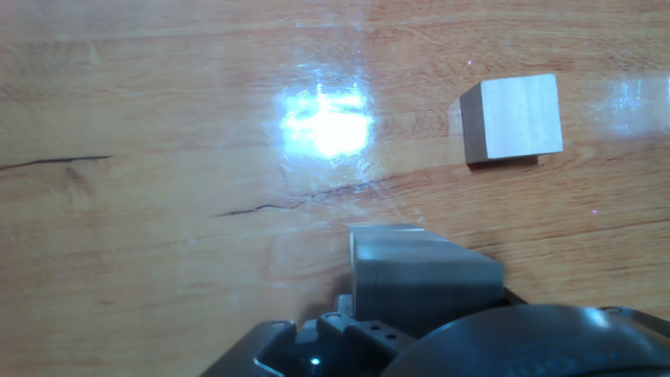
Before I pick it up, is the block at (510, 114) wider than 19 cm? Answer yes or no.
no
